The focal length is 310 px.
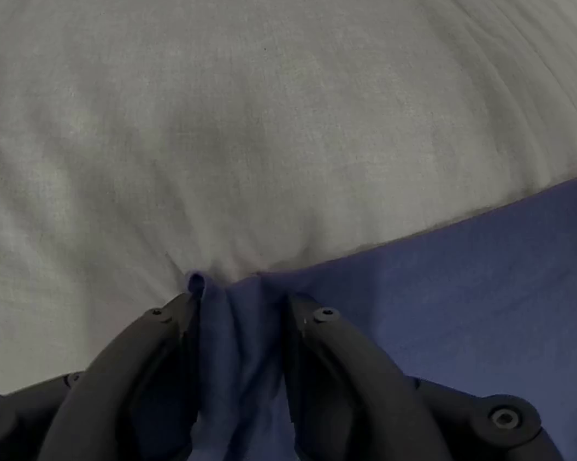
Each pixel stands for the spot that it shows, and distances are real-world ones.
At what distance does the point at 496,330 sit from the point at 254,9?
21.1 centimetres

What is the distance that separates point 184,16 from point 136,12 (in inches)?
1.38

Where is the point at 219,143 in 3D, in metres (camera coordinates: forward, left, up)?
(0.121, 0.028, 0.035)

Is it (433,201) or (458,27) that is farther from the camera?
(458,27)

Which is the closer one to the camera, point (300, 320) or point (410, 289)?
point (300, 320)

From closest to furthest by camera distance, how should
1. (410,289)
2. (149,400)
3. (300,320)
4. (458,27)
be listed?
1. (149,400)
2. (300,320)
3. (410,289)
4. (458,27)

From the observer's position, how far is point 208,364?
99 millimetres

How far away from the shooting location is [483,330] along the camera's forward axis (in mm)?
117

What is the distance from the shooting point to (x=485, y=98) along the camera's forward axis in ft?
0.477

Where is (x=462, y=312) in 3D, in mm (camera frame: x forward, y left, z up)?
(117, -73, -37)

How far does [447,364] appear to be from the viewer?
113mm

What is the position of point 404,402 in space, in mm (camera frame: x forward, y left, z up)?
(61, -26, -39)

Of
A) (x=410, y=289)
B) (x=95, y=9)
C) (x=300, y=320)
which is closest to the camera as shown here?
(x=300, y=320)

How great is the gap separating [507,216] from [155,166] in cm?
15.8

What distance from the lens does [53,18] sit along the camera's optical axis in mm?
138

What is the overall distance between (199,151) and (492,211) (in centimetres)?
13.2

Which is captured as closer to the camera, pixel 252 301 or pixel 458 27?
pixel 252 301

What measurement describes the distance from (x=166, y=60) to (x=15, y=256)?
0.393ft

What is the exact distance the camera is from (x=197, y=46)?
0.136 metres

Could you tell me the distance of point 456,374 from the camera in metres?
0.112

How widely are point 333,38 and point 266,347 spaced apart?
0.154m

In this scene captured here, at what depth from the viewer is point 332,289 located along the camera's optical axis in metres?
0.112

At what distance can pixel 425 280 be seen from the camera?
0.117 metres
